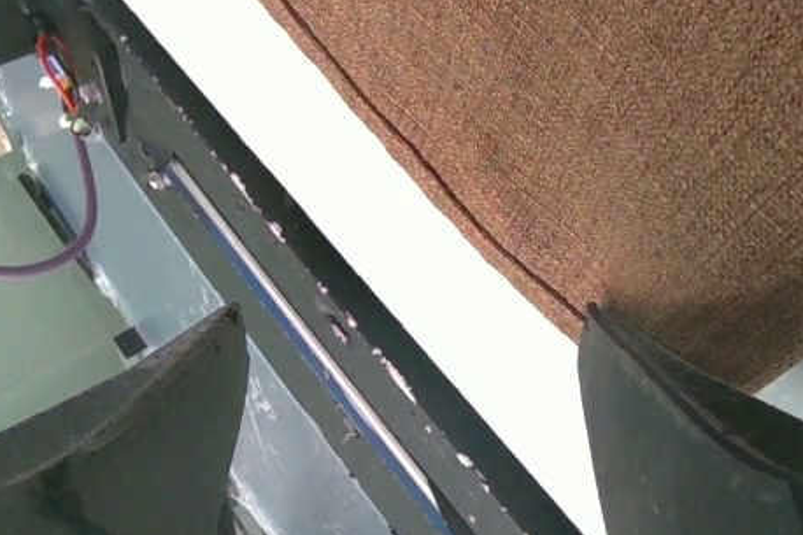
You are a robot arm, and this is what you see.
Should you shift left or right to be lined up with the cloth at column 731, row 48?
For the cloth at column 731, row 48, it's right.

